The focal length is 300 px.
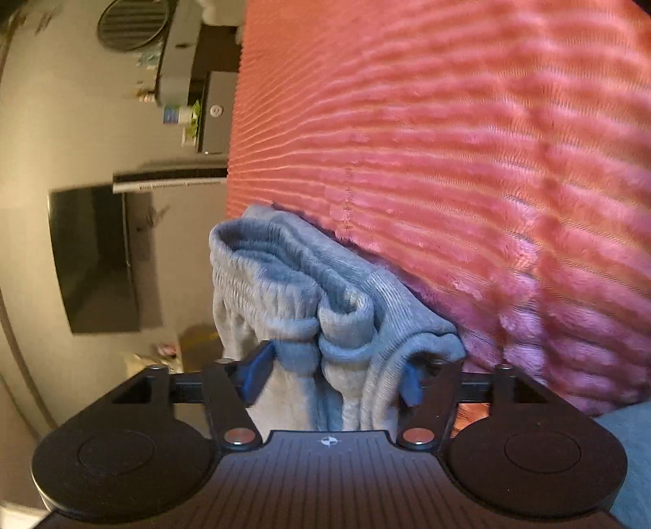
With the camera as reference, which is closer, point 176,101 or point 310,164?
point 310,164

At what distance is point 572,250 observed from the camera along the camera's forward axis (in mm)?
76

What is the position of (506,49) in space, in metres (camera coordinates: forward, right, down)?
(0.079, 0.067, -0.089)

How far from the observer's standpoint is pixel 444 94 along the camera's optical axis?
11.5cm

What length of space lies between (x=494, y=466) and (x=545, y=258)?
0.073 metres

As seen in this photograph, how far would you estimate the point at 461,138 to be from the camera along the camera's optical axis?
4.44 inches

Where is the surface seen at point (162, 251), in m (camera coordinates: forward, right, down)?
(1.746, -1.137, -0.165)

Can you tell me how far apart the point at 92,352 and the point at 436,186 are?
8.104 feet

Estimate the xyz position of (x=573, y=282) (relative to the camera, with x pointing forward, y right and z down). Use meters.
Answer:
(0.077, 0.077, 0.002)

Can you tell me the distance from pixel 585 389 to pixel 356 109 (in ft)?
0.640

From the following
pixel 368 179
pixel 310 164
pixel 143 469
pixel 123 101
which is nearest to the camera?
pixel 143 469

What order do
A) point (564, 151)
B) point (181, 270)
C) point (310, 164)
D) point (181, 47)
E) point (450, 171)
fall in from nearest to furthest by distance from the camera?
1. point (564, 151)
2. point (450, 171)
3. point (310, 164)
4. point (181, 47)
5. point (181, 270)

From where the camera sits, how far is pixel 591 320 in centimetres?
7.1

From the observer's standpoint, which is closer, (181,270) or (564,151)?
(564,151)

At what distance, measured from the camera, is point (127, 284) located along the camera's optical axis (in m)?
1.619

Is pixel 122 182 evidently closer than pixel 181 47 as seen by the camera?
No

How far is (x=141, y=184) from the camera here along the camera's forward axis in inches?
51.62

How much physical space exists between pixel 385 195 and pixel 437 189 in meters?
0.039

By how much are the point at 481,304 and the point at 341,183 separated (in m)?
0.126

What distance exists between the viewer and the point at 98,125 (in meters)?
1.169

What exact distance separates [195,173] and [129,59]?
2.837 ft

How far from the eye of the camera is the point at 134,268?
1681mm

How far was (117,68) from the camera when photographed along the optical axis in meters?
1.056
